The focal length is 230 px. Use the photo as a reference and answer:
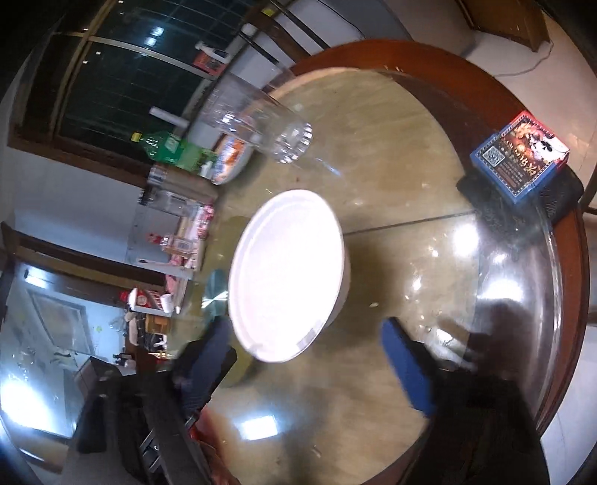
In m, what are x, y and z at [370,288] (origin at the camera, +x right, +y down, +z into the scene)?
(0.065, 0.031, 0.220)

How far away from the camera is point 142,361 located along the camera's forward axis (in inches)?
46.35

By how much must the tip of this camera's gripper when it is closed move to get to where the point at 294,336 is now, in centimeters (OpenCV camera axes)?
(-0.9, 2.7, 4.7)

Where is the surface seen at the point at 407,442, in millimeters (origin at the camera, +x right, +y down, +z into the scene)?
(95, 172, 145)

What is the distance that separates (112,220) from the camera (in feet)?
4.727

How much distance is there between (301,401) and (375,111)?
1.284 ft

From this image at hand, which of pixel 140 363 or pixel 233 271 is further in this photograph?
pixel 140 363

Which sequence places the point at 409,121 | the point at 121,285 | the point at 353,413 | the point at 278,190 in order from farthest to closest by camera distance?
the point at 121,285 → the point at 278,190 → the point at 409,121 → the point at 353,413

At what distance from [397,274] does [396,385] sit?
0.105 meters

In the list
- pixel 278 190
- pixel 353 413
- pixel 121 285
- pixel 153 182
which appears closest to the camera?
pixel 353 413

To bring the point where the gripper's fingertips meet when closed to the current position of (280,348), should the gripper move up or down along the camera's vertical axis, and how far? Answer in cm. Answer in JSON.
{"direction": "down", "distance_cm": 3.6}

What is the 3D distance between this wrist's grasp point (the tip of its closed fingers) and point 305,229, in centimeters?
10.6

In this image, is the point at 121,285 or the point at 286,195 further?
the point at 121,285

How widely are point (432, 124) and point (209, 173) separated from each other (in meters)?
0.611

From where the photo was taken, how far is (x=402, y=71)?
0.766ft

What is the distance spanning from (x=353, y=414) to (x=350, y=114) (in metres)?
0.390

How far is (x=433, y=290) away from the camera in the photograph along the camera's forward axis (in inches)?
6.86

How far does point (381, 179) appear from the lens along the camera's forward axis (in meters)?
0.236

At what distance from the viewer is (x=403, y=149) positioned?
0.220 m

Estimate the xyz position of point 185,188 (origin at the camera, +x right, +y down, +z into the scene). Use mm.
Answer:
(-298, -170, 502)

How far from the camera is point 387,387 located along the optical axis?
0.180m

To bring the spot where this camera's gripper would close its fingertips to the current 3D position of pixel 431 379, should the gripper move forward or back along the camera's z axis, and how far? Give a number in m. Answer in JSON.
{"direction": "back", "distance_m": 0.064}

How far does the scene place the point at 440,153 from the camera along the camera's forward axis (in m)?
0.187

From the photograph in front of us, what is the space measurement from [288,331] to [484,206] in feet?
0.668

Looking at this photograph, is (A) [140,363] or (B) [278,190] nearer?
(B) [278,190]

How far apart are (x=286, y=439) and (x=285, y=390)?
79 mm

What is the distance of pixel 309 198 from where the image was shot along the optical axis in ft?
0.603
